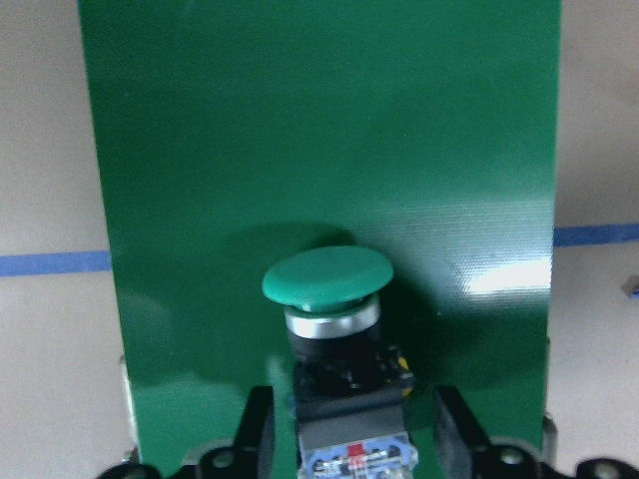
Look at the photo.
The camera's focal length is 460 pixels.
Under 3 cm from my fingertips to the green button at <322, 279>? No.
